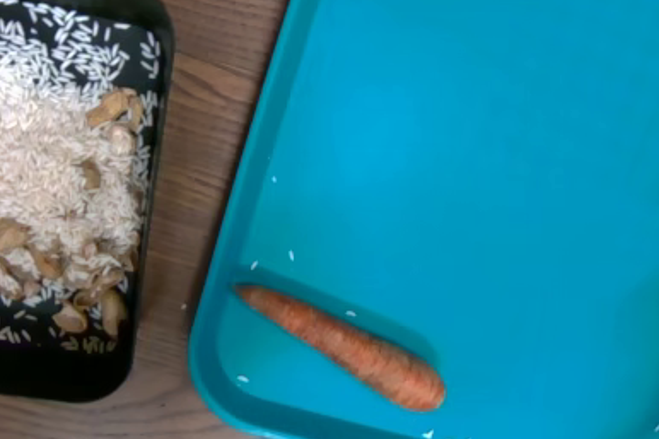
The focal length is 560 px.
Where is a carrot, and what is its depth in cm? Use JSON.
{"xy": [398, 374], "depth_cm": 28.7}
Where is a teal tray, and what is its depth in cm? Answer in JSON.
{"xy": [538, 173], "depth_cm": 29.5}
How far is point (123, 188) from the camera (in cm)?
26.8
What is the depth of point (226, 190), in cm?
28.4
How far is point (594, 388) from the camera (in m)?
0.327
